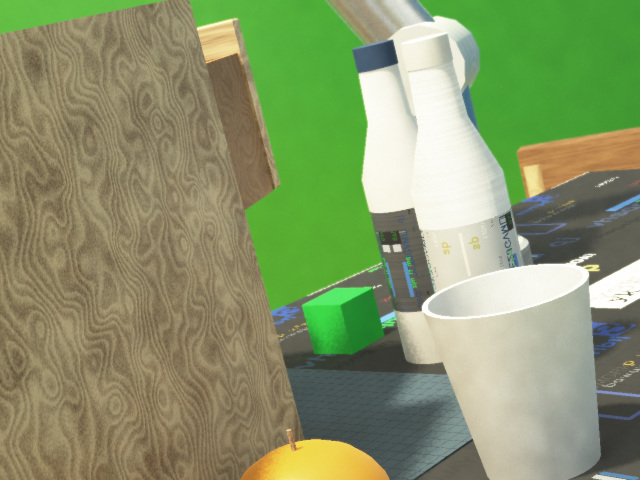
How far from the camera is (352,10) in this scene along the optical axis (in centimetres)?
105.6

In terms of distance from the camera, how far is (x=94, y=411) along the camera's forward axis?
0.558 meters

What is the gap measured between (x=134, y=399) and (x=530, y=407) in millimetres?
208

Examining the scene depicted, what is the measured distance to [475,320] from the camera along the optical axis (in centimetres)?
65.7

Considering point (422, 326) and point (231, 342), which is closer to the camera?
point (231, 342)

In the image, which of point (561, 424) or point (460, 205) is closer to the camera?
point (561, 424)

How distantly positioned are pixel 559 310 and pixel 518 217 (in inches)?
27.85

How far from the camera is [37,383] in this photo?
52.1 centimetres

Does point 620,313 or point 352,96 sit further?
point 352,96

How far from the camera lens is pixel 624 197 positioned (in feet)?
4.348

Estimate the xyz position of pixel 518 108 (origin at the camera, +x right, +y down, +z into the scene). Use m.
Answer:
(0.659, -0.437, 4.311)

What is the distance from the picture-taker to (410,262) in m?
0.923

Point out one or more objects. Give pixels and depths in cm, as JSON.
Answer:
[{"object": "cup", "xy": [522, 368], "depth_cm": 66.1}]

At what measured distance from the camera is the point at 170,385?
2.064 ft

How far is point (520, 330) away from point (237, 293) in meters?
0.164

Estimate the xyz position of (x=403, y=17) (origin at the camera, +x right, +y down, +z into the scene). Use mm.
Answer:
(67, -180, 1049)

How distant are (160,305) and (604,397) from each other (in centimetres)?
30.0

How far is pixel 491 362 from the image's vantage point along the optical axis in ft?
2.177
